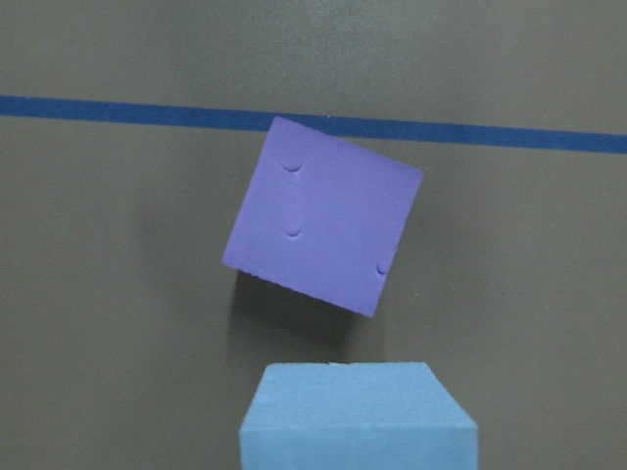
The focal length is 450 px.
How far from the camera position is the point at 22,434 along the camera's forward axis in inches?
8.78

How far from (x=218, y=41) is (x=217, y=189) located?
74mm

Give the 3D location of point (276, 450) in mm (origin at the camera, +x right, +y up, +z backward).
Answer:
(-9, -50, -104)

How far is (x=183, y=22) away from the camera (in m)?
0.226

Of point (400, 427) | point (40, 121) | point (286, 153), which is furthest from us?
point (40, 121)

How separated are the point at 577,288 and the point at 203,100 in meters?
0.216

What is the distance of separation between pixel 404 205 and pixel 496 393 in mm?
128

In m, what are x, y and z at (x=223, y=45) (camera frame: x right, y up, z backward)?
(-0.045, 0.094, -0.227)

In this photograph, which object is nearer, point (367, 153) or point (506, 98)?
point (367, 153)

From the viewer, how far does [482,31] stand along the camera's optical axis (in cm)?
23.3

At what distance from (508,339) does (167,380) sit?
17.6 centimetres

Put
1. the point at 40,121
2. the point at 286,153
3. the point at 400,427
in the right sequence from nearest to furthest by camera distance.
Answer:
the point at 400,427
the point at 286,153
the point at 40,121

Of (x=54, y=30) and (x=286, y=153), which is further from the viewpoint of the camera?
(x=54, y=30)

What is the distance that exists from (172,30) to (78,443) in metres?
0.211

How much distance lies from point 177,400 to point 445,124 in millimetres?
195

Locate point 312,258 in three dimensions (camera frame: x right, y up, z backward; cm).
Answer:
(-0.1, -0.9, -17.0)

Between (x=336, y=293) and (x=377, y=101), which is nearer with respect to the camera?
(x=336, y=293)

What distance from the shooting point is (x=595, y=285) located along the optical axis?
0.776 feet

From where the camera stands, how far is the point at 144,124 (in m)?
0.225

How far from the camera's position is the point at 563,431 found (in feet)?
0.775

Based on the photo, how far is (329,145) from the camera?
170 mm

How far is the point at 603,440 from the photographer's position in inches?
9.34

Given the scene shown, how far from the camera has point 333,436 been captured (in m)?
0.105
